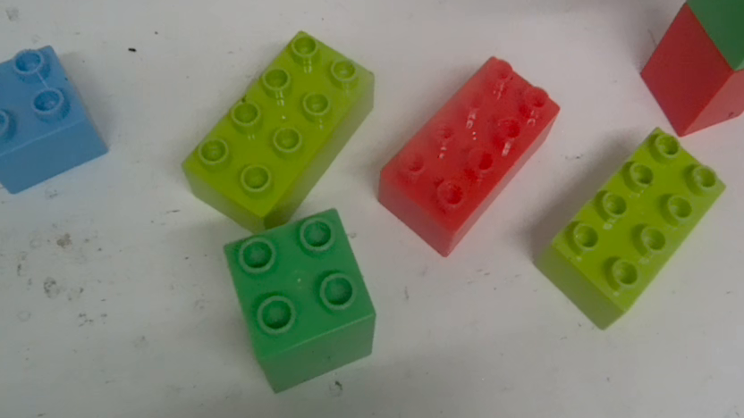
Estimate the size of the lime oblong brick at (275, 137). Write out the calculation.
Real size ≈ 6.5 cm
Opposite edges: (220, 211), (339, 52)
Size in the image = sqrt((339 - 220)^2 + (211 - 52)^2) = 199 px
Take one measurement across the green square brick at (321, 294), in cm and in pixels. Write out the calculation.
Real size ≈ 3.0 cm
Opposite edges: (245, 320), (363, 280)
Size in the image = sqrt((363 - 245)^2 + (320 - 280)^2) = 125 px
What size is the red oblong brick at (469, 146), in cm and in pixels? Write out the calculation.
Real size ≈ 6.5 cm
Opposite edges: (406, 223), (524, 80)
Size in the image = sqrt((524 - 406)^2 + (223 - 80)^2) = 185 px
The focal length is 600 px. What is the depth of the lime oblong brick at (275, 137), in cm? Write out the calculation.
Depth = focal length * real size / size in the image = 600 * 6.5 / 199 = 19.6 cm
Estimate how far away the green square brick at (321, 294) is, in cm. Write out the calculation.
Depth = focal length * real size / size in the image = 600 * 3.0 / 125 = 14.4 cm
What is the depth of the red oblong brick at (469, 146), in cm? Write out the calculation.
Depth = focal length * real size / size in the image = 600 * 6.5 / 185 = 21.1 cm
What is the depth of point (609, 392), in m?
0.197
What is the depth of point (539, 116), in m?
0.210
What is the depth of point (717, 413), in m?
0.199
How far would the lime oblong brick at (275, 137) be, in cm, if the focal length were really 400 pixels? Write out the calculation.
Depth = focal length * real size / size in the image = 400 * 6.5 / 199 = 13.1 cm
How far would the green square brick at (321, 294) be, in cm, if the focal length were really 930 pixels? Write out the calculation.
Depth = focal length * real size / size in the image = 930 * 3.0 / 125 = 22.3 cm
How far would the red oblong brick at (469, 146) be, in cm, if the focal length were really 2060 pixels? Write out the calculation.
Depth = focal length * real size / size in the image = 2060 * 6.5 / 185 = 72.4 cm
